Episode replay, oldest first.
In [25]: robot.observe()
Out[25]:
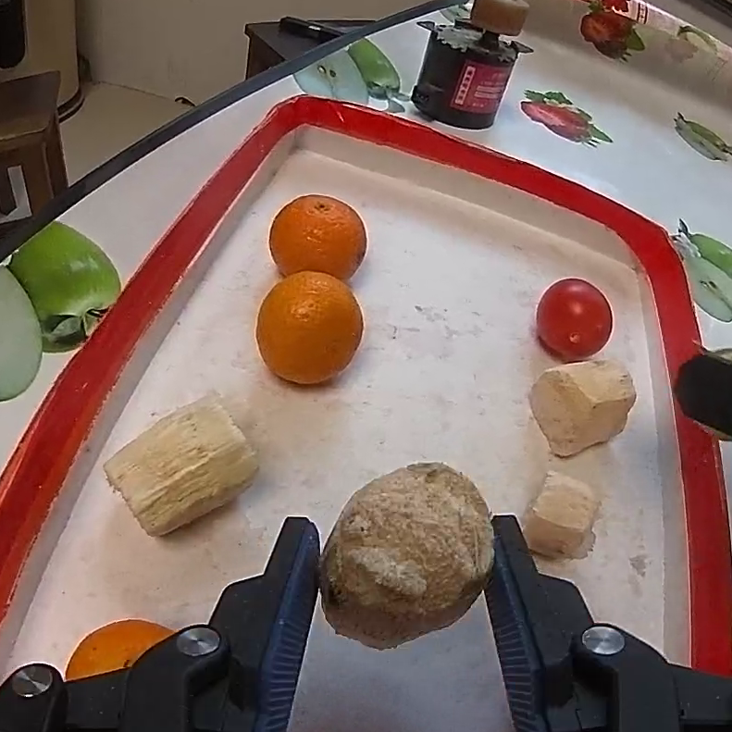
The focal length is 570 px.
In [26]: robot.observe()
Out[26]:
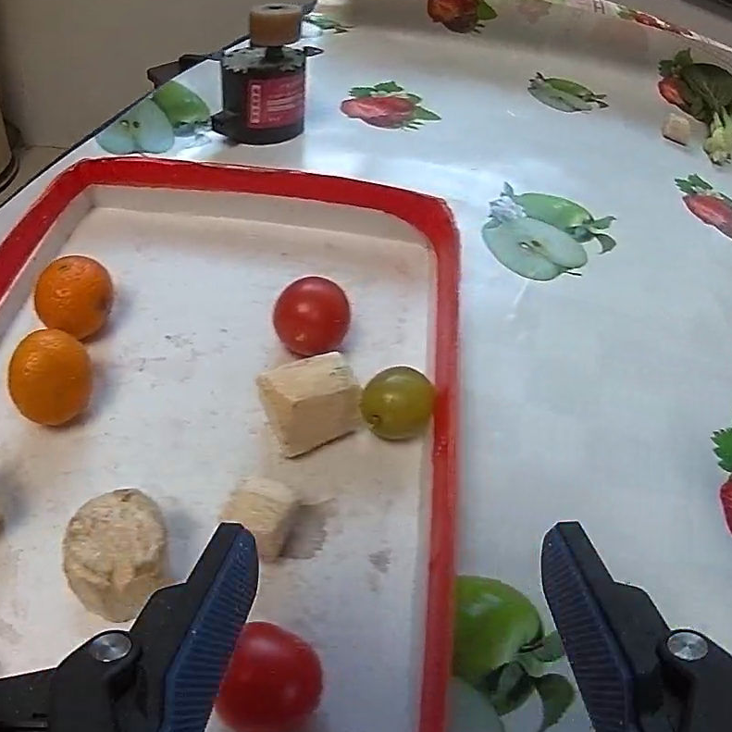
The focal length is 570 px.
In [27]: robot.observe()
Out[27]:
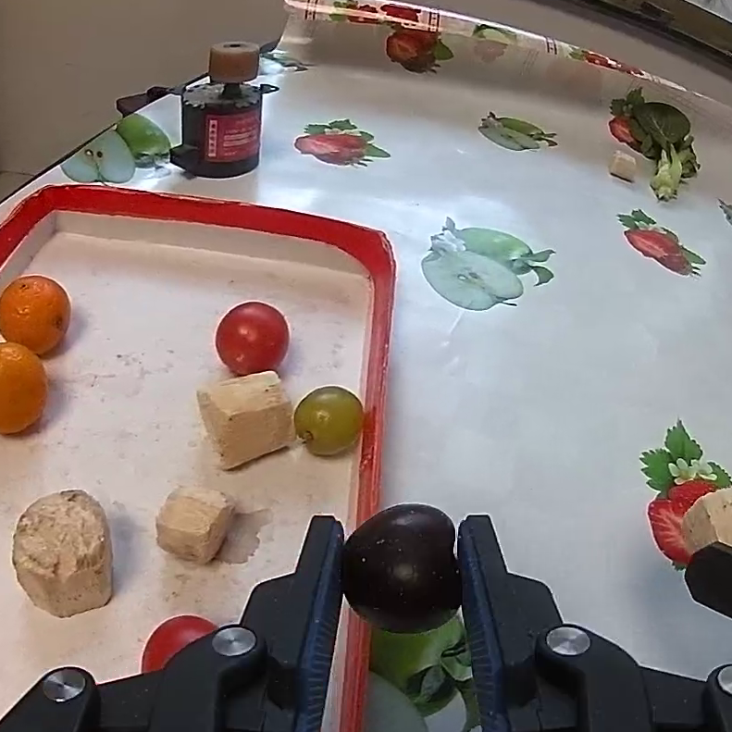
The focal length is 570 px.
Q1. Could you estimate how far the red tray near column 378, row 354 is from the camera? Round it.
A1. Maybe 24 centimeters.

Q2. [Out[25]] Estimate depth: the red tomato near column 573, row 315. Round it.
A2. Looks like 21 centimeters.

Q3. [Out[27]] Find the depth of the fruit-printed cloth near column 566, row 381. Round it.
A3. It's about 28 centimeters away.

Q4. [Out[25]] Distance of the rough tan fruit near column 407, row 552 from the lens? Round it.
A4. Its depth is about 10 centimeters.

